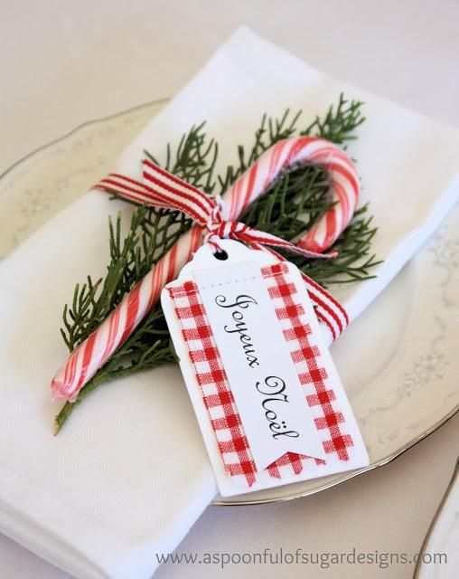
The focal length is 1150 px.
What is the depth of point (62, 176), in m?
0.526
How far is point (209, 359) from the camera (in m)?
0.416
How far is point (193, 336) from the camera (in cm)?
41.8
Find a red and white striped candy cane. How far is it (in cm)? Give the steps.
Pixel: (192, 240)
Opposite edges: (51, 384), (347, 156)
Size in pixels = sqrt((347 - 51)^2 + (384 - 156)^2) = 374 px
Actual size: about 14.7 cm
Distance from the camera = focal length * actual size / size in pixels = 1150 * 14.7 / 374 = 45.2 cm
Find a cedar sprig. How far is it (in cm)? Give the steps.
Pixel: (172, 225)
Opposite edges: (66, 339), (361, 122)
Size in pixels = sqrt((361 - 66)^2 + (339 - 122)^2) = 366 px
Actual size: about 14.7 cm
Distance from the camera = focal length * actual size / size in pixels = 1150 * 14.7 / 366 = 46.2 cm
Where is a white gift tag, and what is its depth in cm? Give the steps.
Pixel: (259, 372)
Opposite edges: (205, 245), (304, 479)
Size in pixels = sqrt((304 - 205)^2 + (479 - 245)^2) = 254 px
Actual size: about 9.1 cm
Distance from the camera = focal length * actual size / size in pixels = 1150 * 9.1 / 254 = 41.2 cm
